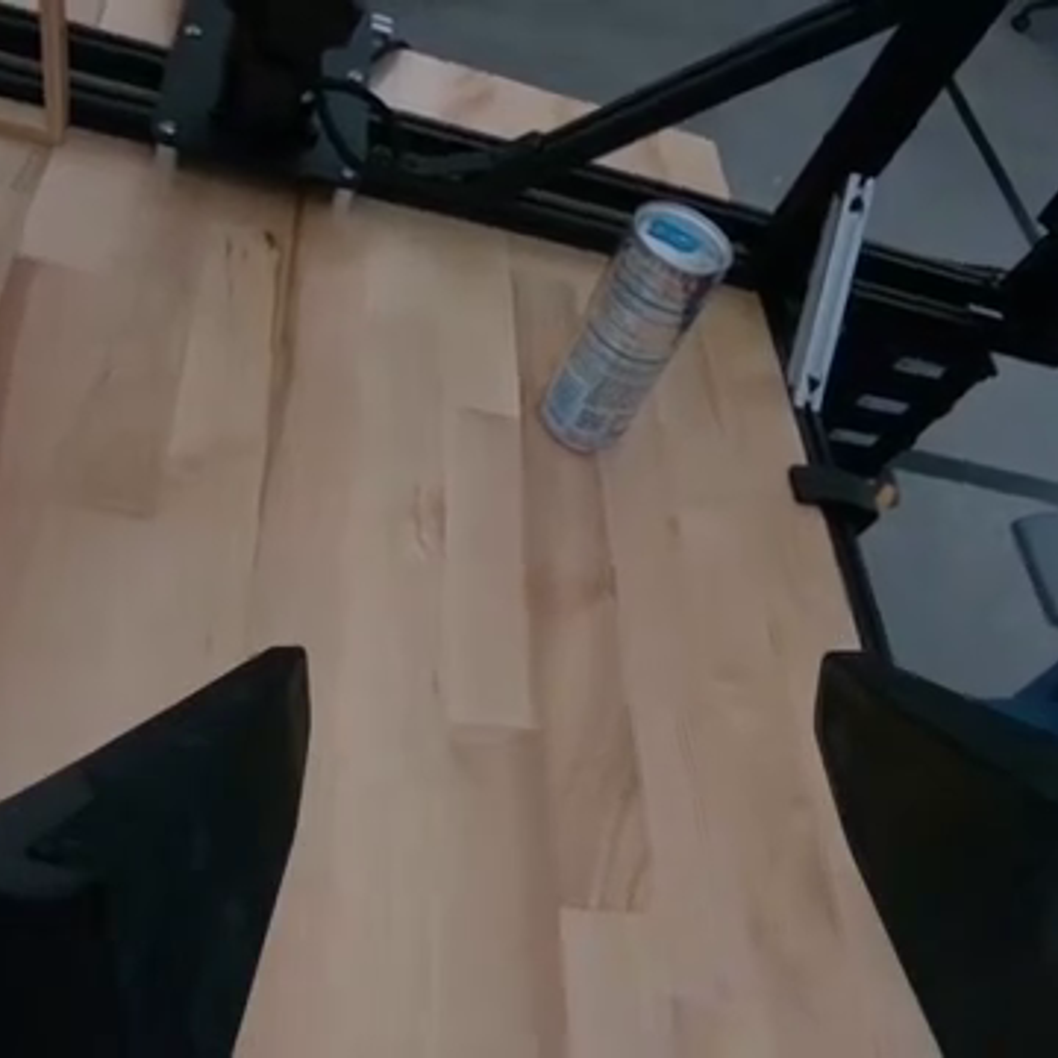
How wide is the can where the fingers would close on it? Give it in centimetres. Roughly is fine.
5 centimeters

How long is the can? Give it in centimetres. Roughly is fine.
14 centimeters

